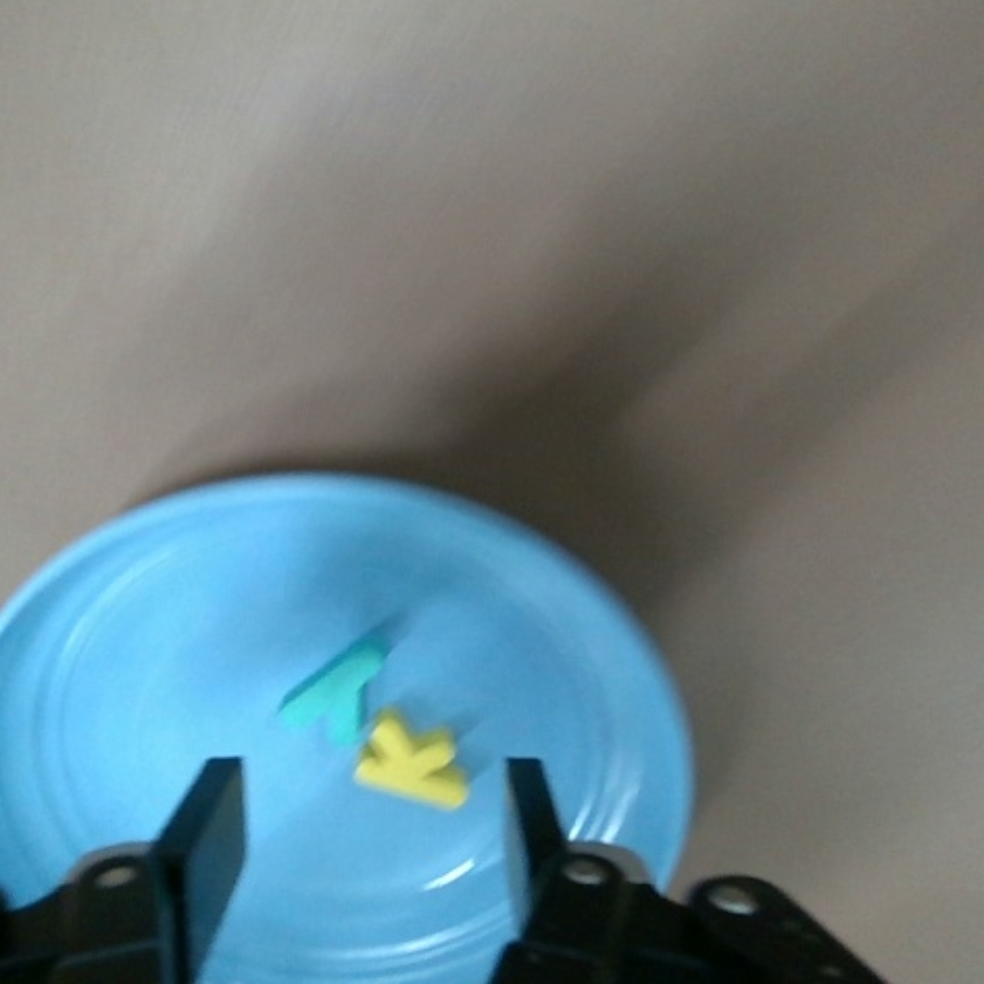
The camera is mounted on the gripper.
**How far to go forward till I'm level with the blue plate at pixel <84, 672>? Report lengths in cm.**
Approximately 5.3 centimeters.

**hmm, the blue plate at pixel <84, 672>... left of my hand or right?**
Left, judging by the image.

**Is the blue plate at pixel <84, 672> higher or lower than the gripper's aim point in the wrist camera, and by what distance? Report lengths in cm.**
Should be 0.9 centimeters up.

